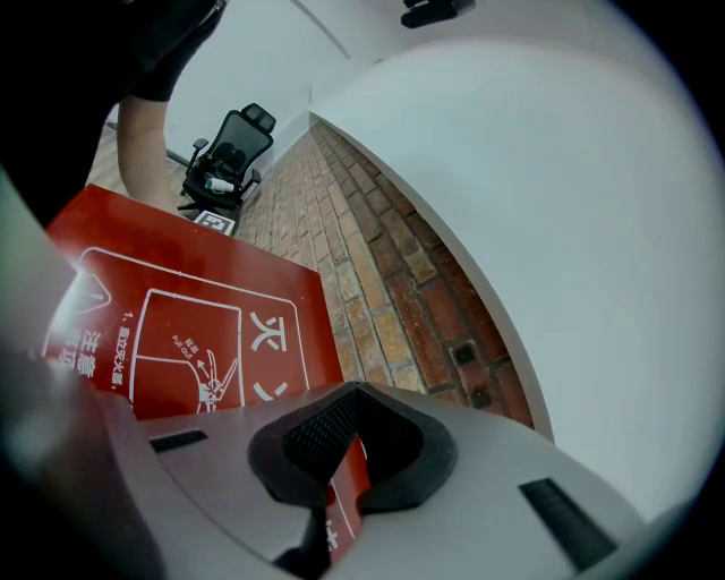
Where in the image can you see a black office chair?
(233,153)

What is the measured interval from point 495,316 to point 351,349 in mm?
290

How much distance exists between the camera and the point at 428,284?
32.4 centimetres

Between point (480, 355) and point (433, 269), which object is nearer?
point (480, 355)

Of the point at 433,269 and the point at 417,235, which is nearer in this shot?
the point at 433,269

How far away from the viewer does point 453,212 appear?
18.4 cm

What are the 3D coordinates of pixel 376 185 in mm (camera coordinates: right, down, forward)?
(59, -367, 489)

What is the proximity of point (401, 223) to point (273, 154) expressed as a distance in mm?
2125

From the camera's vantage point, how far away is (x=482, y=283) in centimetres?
17.2

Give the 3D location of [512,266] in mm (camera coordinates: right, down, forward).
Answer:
(155, -33, 136)

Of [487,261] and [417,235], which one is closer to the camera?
[487,261]

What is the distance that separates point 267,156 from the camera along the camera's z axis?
1497 millimetres

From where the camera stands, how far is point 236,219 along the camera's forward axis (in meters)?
1.727

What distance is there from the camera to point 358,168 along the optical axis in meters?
0.576

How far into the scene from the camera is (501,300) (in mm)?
137

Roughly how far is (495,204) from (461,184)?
58mm

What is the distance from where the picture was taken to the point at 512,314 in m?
0.128

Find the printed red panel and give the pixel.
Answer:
[194,330]

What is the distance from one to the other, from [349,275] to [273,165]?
6.908 ft
